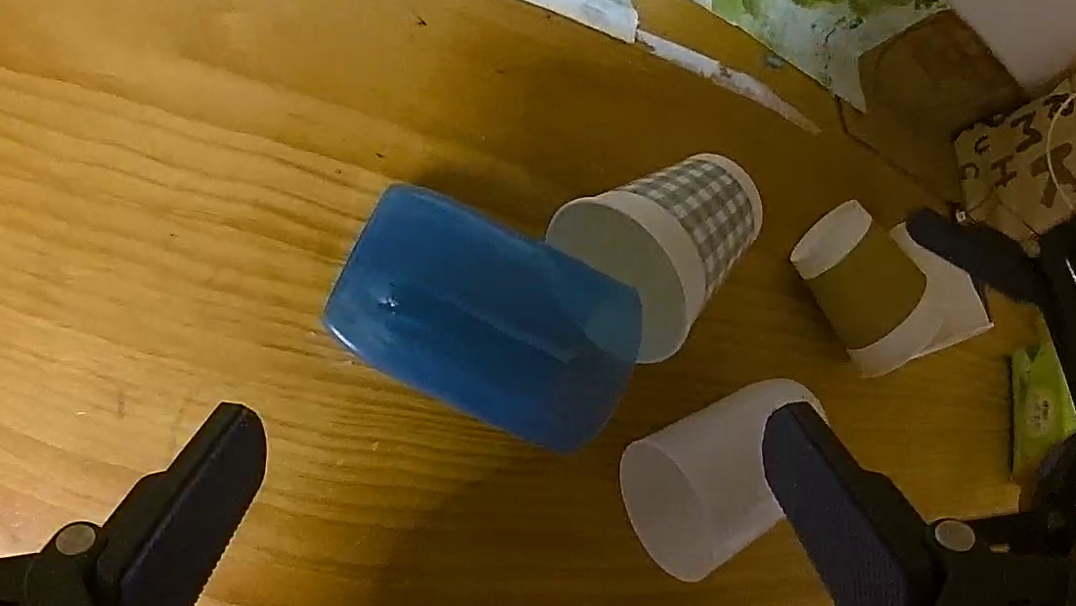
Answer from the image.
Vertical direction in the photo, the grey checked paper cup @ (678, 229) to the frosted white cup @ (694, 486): down.
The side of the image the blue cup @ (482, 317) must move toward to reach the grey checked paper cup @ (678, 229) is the right.
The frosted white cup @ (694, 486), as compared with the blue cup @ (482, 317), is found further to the right in the image.
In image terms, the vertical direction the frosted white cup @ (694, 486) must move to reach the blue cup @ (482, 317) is up.
